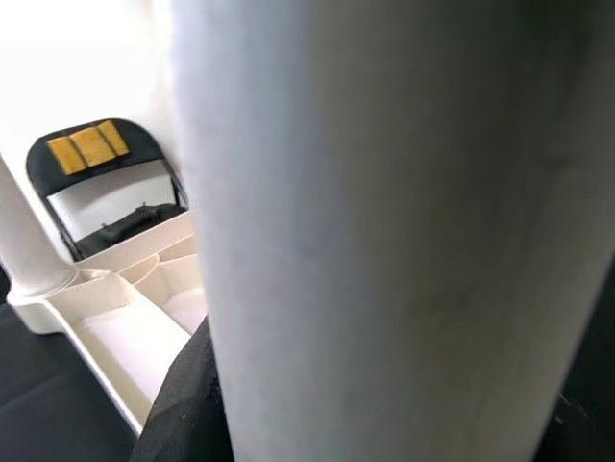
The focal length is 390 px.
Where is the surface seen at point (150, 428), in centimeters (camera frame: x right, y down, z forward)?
(-2.4, 3.1, 6.0)

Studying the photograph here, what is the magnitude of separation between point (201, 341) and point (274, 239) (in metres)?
0.030

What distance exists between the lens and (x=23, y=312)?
336 millimetres

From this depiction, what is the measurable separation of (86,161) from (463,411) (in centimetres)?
116.5

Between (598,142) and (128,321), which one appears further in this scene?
(128,321)

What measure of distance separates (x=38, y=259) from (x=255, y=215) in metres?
0.363

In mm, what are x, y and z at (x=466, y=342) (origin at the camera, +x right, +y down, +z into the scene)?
(22, 16, 54)

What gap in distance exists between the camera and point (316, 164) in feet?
0.154

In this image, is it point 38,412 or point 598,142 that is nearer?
point 598,142

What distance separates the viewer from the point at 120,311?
34.0 centimetres

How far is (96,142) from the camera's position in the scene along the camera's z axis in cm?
104.3

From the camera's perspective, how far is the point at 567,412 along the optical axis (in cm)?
6.3

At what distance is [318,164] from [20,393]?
1.128 feet

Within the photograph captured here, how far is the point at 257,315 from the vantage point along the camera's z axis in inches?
2.21

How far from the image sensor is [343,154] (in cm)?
4.6

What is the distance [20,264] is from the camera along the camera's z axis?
330 mm

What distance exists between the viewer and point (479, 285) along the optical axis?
51mm

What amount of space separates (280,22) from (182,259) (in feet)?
1.125

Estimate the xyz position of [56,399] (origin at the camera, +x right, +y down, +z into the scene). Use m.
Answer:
(-0.176, 0.121, 0.273)

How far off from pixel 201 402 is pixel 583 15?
0.071 meters

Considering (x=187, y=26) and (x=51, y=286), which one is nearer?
(x=187, y=26)
